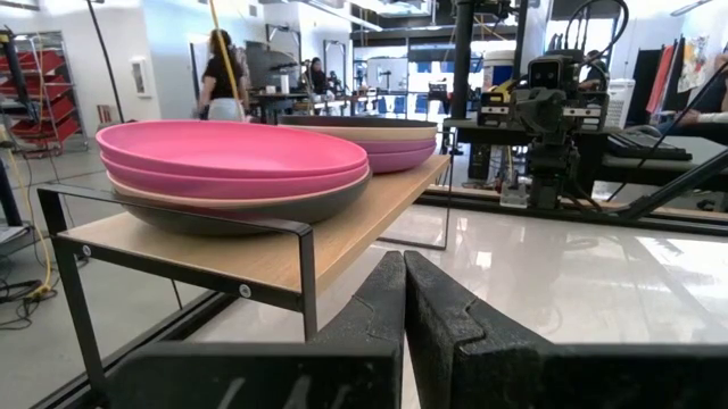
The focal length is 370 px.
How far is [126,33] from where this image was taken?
4.897 metres

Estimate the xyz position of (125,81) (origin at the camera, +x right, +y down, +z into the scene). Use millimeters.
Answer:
(-3318, -1743, 5010)

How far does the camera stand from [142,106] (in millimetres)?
5148

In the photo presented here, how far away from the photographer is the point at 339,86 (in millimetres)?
4833

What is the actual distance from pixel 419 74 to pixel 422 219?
427.9cm

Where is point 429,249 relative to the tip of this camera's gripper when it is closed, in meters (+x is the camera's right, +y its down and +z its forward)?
(0.088, 0.046, 0.469)

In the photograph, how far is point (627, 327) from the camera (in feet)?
1.294

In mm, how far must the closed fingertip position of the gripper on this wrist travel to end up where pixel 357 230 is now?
151

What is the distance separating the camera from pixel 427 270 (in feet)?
0.290

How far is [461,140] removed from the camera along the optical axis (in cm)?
109.4

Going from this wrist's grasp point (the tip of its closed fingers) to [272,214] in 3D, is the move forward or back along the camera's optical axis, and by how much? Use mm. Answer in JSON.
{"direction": "forward", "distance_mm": 122}

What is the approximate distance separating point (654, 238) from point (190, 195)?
0.727 meters

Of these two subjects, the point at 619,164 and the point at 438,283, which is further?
the point at 619,164

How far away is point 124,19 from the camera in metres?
4.851

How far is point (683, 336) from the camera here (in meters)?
0.380

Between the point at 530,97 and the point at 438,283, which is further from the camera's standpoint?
the point at 530,97

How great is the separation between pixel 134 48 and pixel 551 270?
19.837ft

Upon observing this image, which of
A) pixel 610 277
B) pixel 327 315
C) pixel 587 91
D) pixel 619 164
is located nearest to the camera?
pixel 327 315

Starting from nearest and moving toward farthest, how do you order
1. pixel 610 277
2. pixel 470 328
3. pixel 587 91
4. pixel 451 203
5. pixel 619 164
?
pixel 470 328 → pixel 610 277 → pixel 587 91 → pixel 451 203 → pixel 619 164

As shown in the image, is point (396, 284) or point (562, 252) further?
point (562, 252)

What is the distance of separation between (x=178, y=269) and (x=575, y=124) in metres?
0.583

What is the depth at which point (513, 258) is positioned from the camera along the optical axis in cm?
55.2

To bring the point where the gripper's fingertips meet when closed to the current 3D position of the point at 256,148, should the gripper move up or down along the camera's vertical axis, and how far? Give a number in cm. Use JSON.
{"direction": "up", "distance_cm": 7.8}

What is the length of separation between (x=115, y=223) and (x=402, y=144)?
0.267m

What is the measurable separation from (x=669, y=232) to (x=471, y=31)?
73.6 cm

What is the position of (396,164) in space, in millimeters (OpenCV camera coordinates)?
(32, -48, 403)

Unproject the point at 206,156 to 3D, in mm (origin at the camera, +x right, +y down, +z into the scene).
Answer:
(-144, -47, 330)
